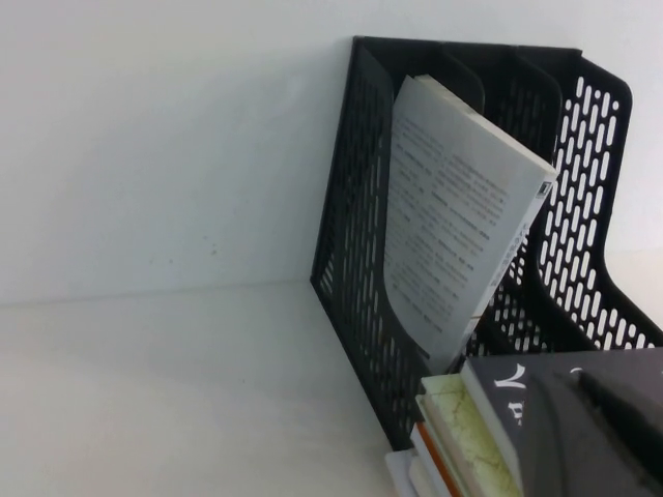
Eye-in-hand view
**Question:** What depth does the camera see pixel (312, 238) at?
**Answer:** 0.672 m.

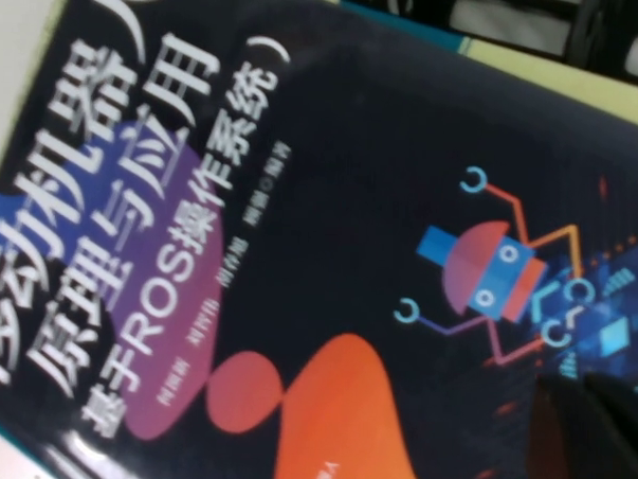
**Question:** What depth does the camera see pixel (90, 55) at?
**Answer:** 0.223 m.

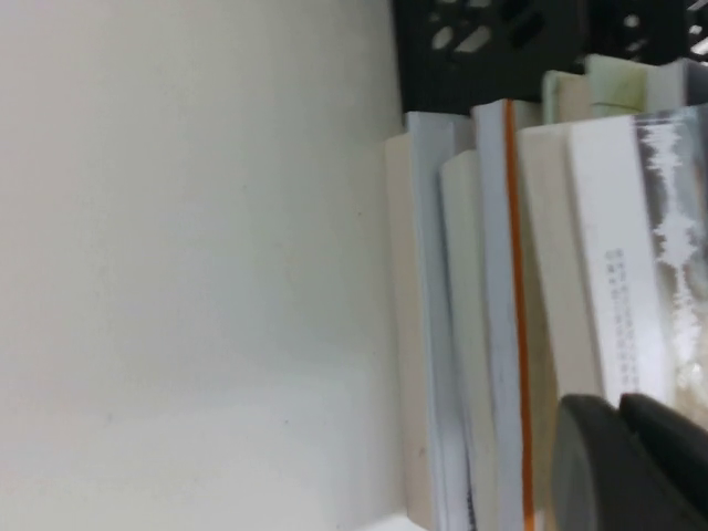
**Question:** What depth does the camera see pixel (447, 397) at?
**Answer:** 0.289 m.

